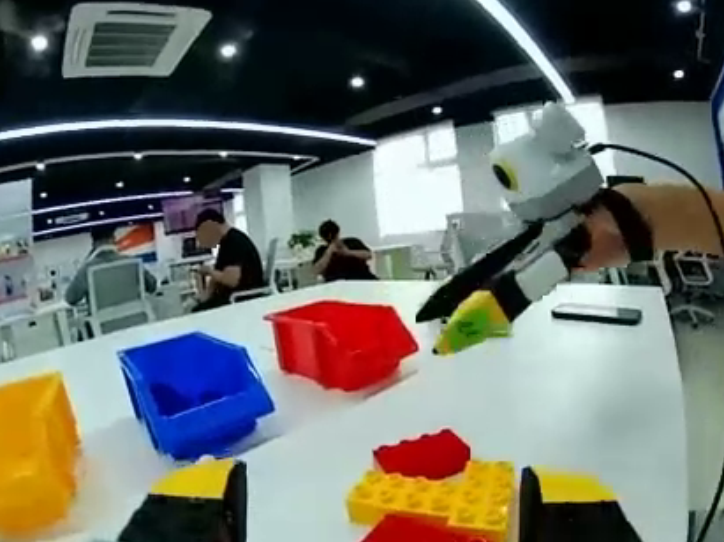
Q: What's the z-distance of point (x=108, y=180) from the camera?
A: 5.06 m
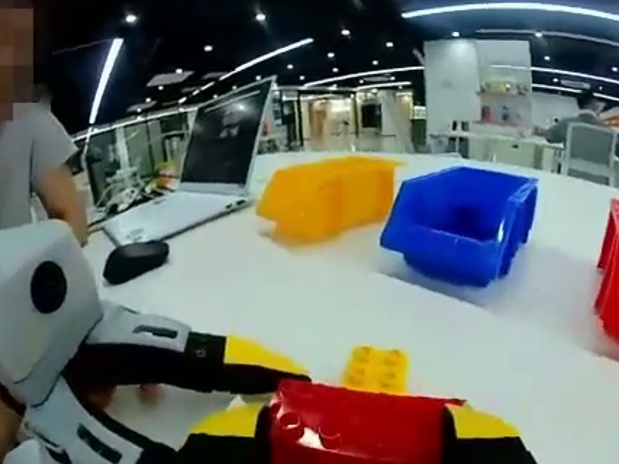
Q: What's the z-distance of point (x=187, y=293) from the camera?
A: 0.29 m
